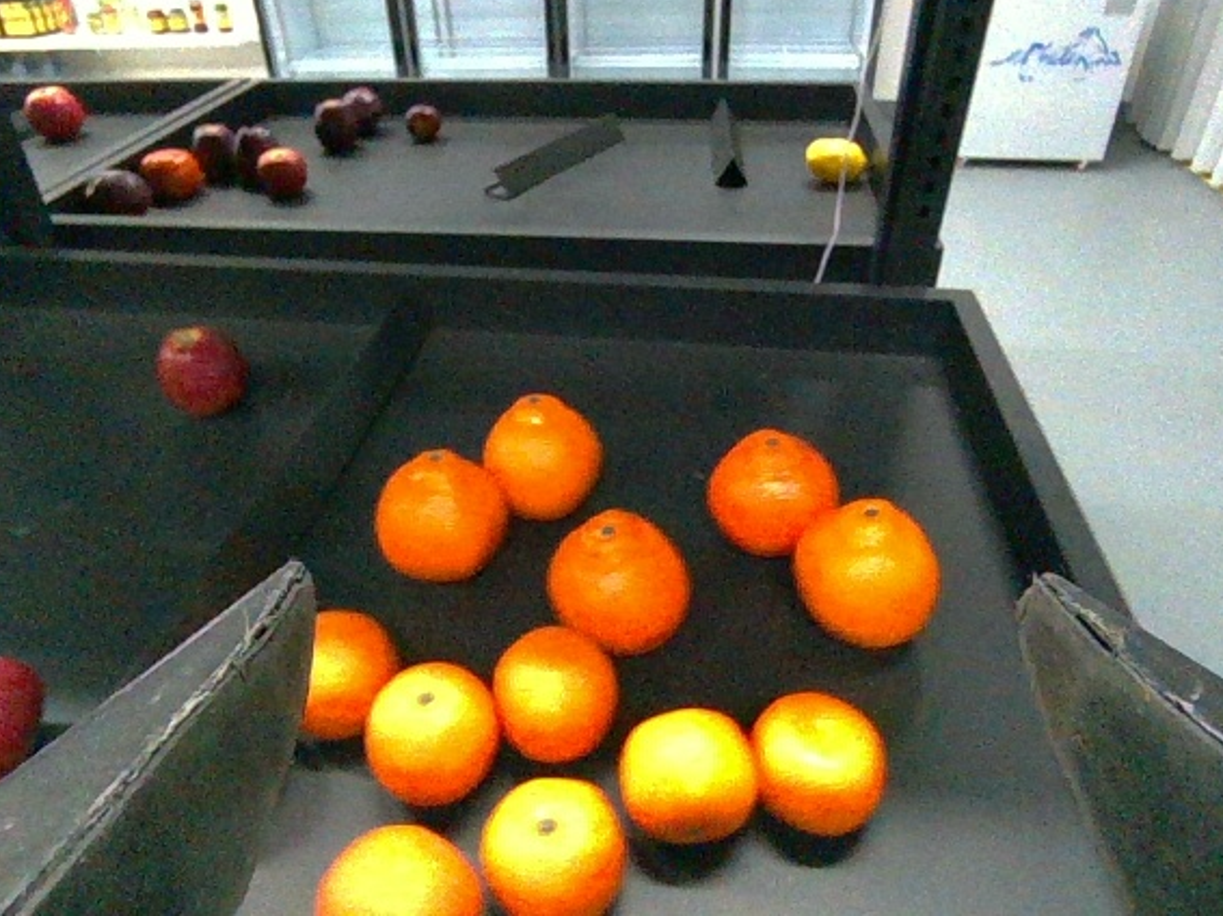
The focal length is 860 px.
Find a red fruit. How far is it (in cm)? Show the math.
Pixel: (199, 366)
Endpoints: (202, 327), (202, 415)
Span in pixels = 415 - 327 = 88 px
True span ≈ 9.0 cm
Distance = focal length × true span / span in pixels = 860 × 9.0 / 88 = 88.0 cm
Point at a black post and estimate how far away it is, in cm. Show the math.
Pixel: (953, 63)
Endpoints: (906, 72), (971, 86)
Span in pixels = √((971 - 906)² + (86 - 72)²) = 66 px
True span ≈ 6.4 cm
Distance = focal length × true span / span in pixels = 860 × 6.4 / 66 = 83.4 cm
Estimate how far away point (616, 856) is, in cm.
42.6
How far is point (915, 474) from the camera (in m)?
0.75
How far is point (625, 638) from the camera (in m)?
0.55
